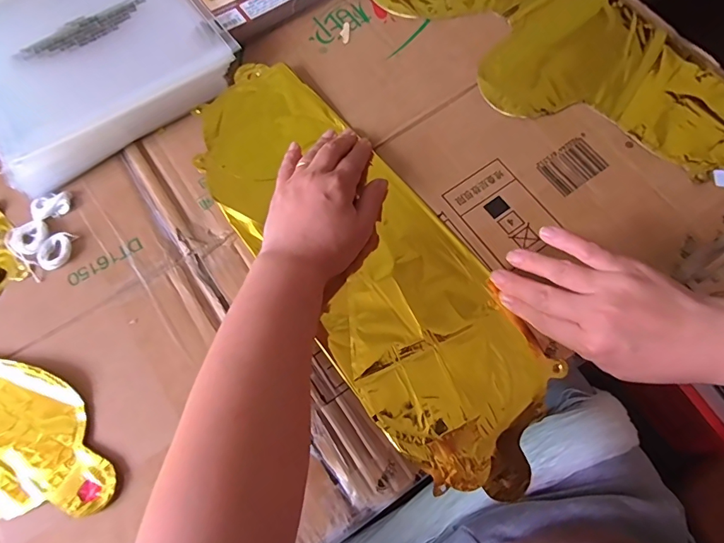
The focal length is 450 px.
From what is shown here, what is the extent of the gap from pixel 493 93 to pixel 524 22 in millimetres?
100

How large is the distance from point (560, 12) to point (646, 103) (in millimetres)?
132

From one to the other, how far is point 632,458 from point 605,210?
288 millimetres

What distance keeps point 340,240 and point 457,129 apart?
0.170 metres

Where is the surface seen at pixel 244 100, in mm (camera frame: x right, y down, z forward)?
(-114, -167, 442)

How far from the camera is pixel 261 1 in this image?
1.531ft

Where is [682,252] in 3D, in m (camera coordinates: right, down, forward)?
(0.273, -0.016, 0.369)

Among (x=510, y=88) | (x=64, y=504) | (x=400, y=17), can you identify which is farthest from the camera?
(x=400, y=17)

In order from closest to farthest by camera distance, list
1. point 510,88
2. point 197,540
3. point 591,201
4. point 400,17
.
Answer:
point 197,540
point 591,201
point 510,88
point 400,17

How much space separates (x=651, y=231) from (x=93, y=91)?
521 mm

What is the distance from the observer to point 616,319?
28.4cm

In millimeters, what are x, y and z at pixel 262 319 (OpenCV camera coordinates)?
(-63, 30, 288)

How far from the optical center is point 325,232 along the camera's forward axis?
342 mm

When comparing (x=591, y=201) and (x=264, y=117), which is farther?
(x=264, y=117)

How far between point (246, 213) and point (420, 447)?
242mm

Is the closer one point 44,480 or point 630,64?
point 44,480

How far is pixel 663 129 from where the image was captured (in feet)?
1.332

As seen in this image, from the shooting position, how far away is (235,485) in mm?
211

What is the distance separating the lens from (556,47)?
435 mm

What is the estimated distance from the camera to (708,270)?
2.317 feet

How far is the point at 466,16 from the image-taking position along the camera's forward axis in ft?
1.522

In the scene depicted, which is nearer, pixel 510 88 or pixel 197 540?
pixel 197 540

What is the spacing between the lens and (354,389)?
1.125 ft
